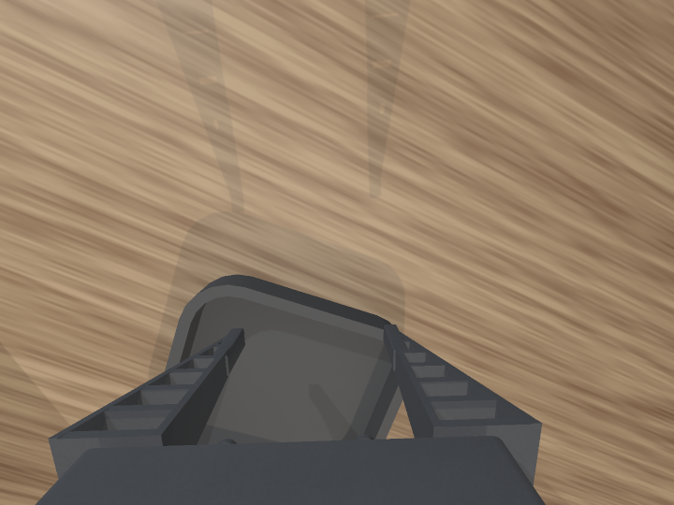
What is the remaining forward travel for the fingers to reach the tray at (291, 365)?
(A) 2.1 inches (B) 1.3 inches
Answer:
(B)
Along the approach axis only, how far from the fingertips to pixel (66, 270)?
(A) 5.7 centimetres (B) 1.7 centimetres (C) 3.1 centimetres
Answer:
(C)
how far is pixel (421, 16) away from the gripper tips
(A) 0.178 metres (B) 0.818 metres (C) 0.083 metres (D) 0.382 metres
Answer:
(A)
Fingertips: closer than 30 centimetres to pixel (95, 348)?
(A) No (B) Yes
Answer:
(B)
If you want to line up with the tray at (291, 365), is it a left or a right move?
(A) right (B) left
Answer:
(B)
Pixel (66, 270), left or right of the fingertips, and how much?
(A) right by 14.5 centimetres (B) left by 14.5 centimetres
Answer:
(B)
